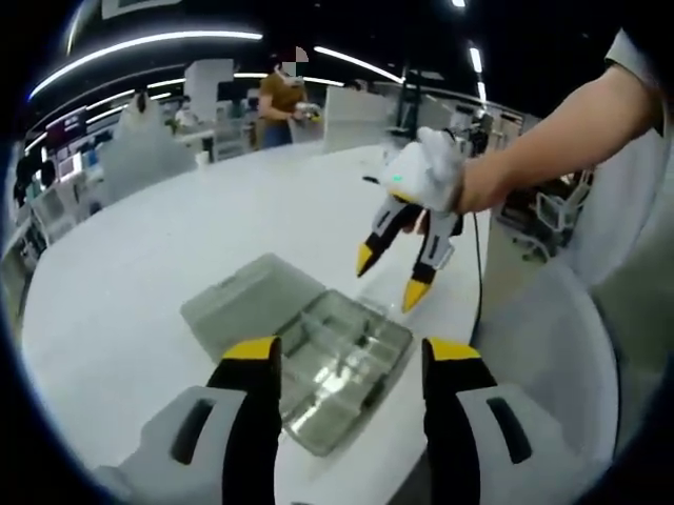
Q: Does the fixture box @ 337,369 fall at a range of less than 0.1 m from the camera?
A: no
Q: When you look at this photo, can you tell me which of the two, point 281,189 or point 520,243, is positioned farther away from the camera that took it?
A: point 520,243
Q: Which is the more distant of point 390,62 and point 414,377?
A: point 390,62
